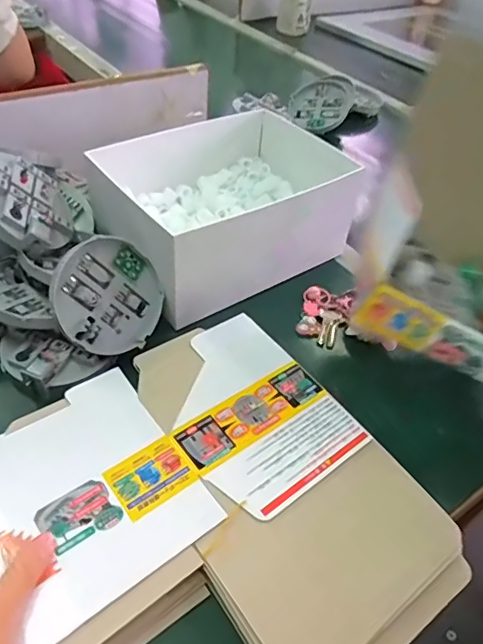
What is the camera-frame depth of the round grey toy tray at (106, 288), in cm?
46.7
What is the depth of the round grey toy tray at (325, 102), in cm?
89.4
